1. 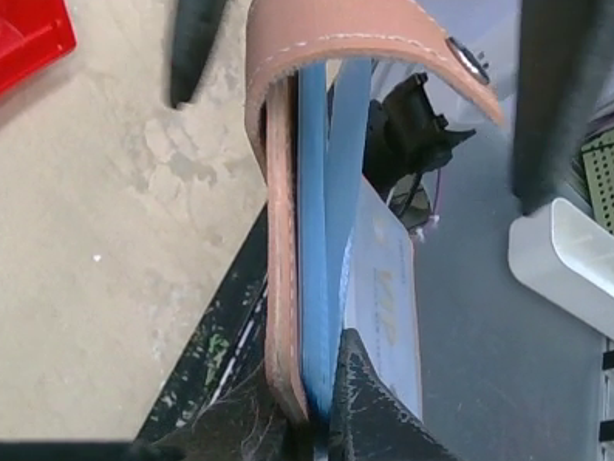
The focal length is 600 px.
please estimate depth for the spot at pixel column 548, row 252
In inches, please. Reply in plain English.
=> Roughly 29.1 inches.
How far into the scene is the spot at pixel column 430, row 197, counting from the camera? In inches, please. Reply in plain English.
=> It's 29.6 inches away.
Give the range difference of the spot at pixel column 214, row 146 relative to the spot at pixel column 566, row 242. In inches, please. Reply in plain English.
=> Something like -9.1 inches.
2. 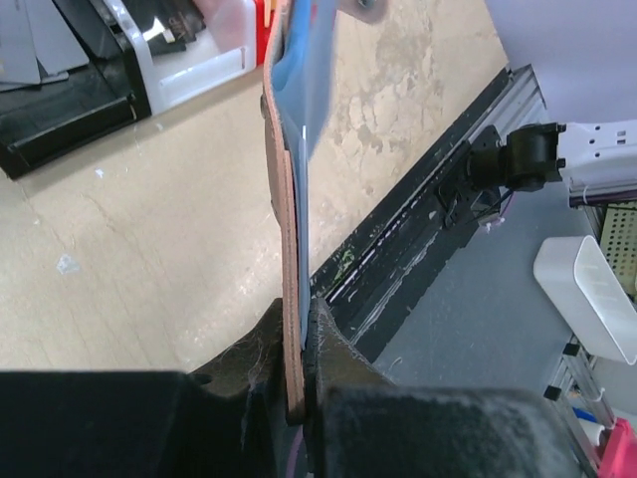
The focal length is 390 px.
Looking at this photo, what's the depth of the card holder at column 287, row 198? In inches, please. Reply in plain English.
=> That's 3.4 inches.
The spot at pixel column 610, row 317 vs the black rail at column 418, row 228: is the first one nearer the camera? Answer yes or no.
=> no
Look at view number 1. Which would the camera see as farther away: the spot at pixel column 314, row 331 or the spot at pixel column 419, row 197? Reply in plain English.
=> I'd go with the spot at pixel column 419, row 197.
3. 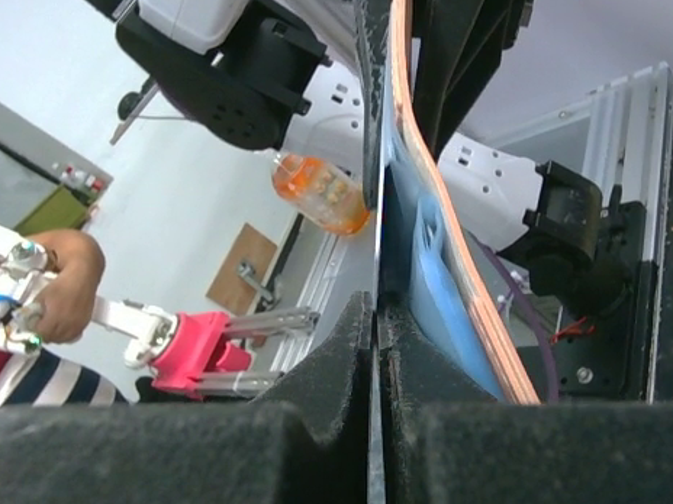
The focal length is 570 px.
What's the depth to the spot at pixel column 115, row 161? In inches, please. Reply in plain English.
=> Maybe 104.1 inches.
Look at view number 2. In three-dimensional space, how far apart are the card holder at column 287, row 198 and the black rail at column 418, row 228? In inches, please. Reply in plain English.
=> About 20.1 inches, straight-line.
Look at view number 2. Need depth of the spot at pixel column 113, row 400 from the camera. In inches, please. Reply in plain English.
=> 1.2 inches from the camera.
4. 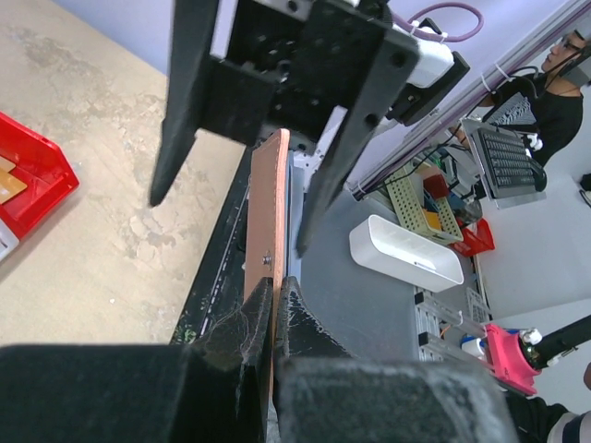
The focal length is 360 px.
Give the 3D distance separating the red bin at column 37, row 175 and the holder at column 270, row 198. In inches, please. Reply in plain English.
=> It comes to 21.2 inches.
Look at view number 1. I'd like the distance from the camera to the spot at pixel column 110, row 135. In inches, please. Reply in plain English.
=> I'd estimate 21.2 inches.
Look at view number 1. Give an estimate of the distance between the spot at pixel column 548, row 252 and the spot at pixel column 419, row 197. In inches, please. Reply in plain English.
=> Roughly 7.1 inches in a straight line.
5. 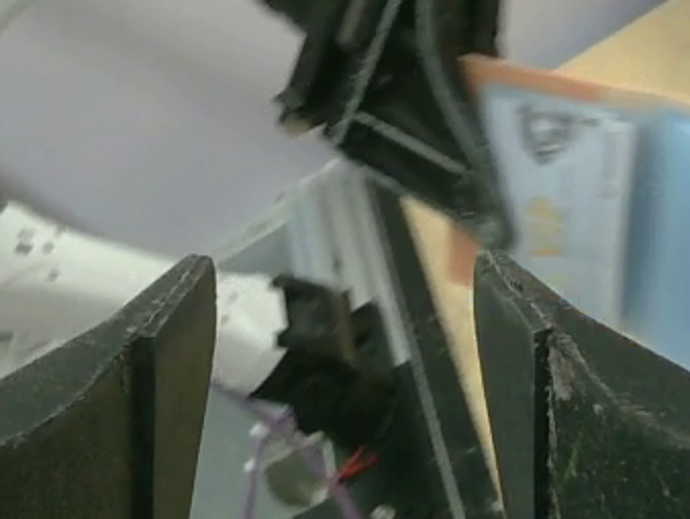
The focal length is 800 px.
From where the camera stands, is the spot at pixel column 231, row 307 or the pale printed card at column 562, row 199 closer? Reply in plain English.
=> Closer: the pale printed card at column 562, row 199
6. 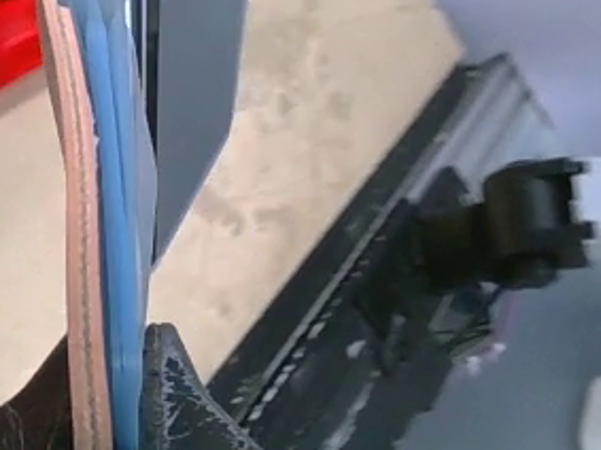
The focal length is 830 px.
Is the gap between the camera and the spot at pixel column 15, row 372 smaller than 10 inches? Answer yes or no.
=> no
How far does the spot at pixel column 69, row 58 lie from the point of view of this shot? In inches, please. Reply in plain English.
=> Estimated at 3.6 inches.
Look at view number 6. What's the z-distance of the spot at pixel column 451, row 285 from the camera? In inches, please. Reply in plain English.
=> About 27.8 inches.
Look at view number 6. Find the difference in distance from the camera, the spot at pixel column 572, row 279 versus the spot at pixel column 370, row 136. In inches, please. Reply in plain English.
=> That's about 6.5 inches.
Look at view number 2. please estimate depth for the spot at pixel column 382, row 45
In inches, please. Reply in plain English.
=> Around 21.5 inches.
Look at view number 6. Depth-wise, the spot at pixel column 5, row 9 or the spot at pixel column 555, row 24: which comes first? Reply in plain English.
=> The spot at pixel column 5, row 9 is in front.
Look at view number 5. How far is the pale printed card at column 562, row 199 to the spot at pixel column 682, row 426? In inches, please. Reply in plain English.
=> I'd say 9.1 inches.
